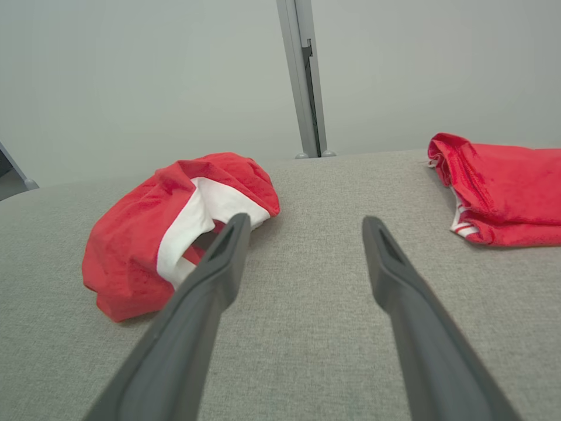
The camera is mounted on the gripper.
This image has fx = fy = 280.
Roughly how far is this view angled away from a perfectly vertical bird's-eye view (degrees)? 53°
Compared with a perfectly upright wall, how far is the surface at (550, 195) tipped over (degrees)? 74°
